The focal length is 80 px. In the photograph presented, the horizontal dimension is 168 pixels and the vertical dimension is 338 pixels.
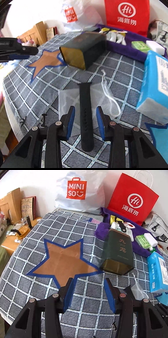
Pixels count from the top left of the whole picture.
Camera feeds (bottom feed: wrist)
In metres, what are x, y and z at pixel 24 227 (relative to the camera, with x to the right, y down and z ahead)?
(-0.300, -0.136, 0.312)

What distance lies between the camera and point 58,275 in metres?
0.188

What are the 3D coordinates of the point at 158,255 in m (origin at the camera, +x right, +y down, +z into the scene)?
(0.304, 0.001, 0.227)

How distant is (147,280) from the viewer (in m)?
0.222

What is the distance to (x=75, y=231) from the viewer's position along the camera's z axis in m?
0.287

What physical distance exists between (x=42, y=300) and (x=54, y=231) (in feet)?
0.819

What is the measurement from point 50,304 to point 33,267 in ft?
0.526

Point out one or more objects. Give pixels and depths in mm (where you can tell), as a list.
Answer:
- white Miniso bag [79, 189]: 252 mm
- white sponge [150, 238]: 307 mm
- white plush toy [116, 226]: 286 mm
- blue tissue pack [157, 271]: 193 mm
- wooden nightstand [9, 242]
- brown star [63, 260]: 215 mm

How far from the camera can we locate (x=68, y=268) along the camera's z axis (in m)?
0.203

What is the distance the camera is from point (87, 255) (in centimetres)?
23.6

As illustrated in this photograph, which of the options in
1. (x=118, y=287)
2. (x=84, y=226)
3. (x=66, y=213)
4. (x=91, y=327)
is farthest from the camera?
(x=66, y=213)

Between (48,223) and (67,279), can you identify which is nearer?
(67,279)

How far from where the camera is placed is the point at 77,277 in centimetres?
19.4

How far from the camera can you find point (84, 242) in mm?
263

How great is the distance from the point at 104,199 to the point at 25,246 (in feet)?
1.312

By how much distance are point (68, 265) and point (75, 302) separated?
3.69 inches

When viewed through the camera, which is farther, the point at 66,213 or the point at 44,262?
the point at 66,213

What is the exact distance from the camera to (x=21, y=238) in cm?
29.0
